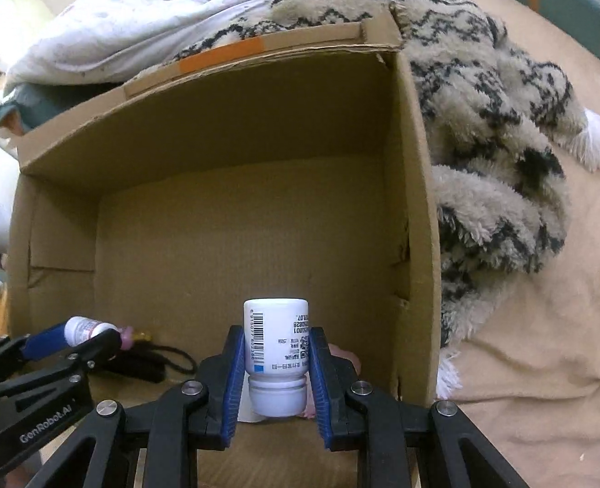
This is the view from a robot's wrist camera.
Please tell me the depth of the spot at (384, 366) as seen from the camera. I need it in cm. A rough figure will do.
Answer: Approx. 17 centimetres
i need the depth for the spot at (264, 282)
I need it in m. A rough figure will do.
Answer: Approx. 0.19 metres
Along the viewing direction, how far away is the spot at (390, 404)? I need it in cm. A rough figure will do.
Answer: Approx. 7 centimetres
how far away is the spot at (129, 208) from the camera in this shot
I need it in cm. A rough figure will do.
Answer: Approx. 23 centimetres
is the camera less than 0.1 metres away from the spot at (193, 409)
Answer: Yes
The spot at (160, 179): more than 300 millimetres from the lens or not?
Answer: No
